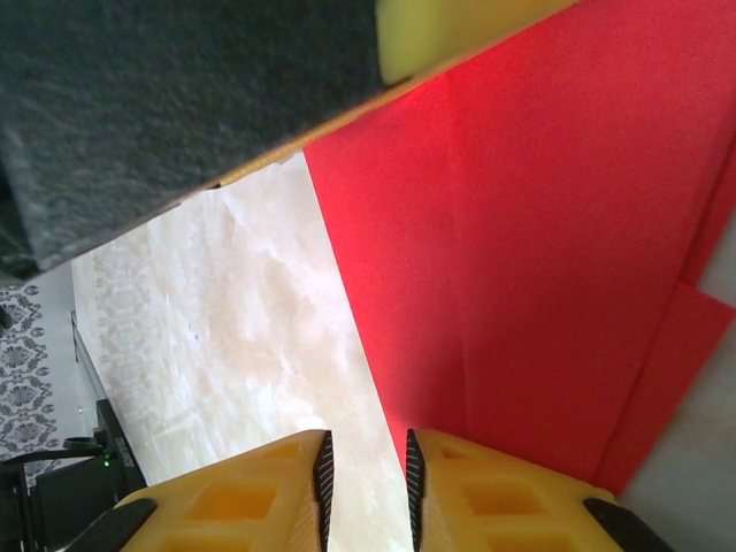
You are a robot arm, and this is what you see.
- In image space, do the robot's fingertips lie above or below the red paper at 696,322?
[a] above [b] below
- b
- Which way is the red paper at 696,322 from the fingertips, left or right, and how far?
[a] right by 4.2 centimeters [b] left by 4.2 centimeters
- a
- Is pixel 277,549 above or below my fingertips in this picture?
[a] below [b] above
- a
